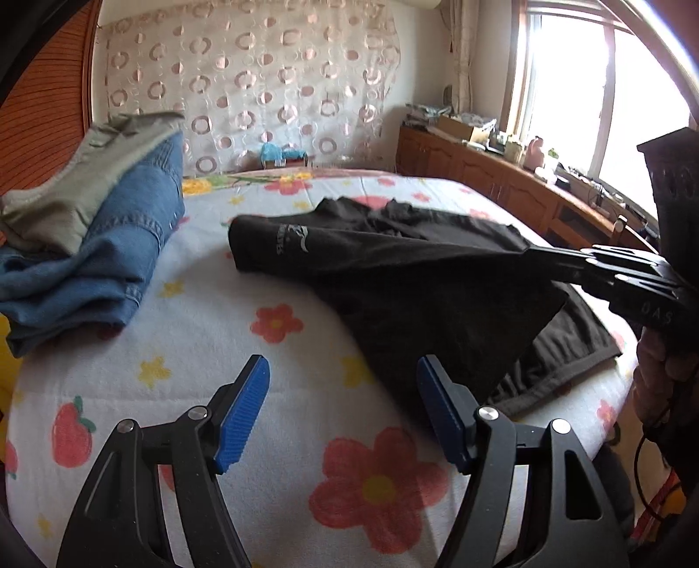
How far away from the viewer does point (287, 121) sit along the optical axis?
1599 mm

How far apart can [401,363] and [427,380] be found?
0.048 meters

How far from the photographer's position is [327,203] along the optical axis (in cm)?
28.4

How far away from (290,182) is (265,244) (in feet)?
0.687

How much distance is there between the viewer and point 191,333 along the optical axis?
0.509 feet

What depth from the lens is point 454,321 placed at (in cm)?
14.7

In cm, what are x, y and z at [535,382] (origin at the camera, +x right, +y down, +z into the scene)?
(13.0, 5.8, 14.1)

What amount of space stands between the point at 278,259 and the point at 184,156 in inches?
74.79

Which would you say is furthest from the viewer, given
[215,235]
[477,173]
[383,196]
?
[477,173]

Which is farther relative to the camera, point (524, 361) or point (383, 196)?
point (383, 196)

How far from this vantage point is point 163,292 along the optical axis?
179 mm

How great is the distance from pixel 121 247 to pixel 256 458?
13.9 cm

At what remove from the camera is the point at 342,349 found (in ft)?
0.519

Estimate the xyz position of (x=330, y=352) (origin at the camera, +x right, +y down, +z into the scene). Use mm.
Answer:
(-7, 33, 156)

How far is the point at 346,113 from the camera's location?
65.82 inches

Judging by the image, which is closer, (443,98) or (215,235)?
(215,235)

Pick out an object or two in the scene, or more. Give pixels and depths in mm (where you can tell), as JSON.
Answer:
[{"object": "wooden cabinet", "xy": [481, 171], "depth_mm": 1301}, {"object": "patterned curtain", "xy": [262, 88], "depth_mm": 1366}, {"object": "flowered bedsheet", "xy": [197, 350], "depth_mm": 147}, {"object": "black pants", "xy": [393, 280], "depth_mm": 175}, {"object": "grey-green garment", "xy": [74, 188]}]

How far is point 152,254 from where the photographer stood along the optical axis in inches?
5.76
